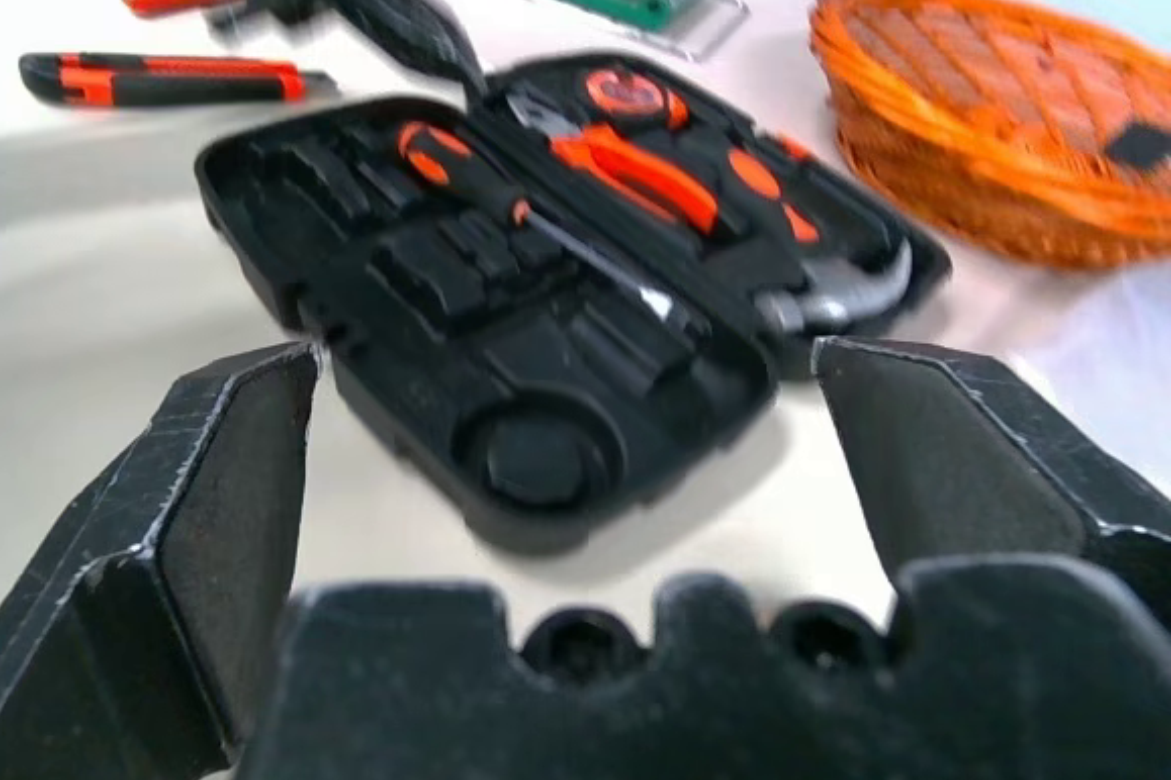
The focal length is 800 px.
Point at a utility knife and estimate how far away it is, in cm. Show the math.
Position in the image: (172, 73)
Endpoints: (23, 80), (330, 80)
Size in pixels = 330 - 23 = 307 px
Actual size ≈ 15.1 cm
Depth = focal length · actual size / size in pixels = 800 · 15.1 / 307 = 39.3 cm
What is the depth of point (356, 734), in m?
0.04
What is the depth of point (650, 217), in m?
0.36
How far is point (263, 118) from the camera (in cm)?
41.9
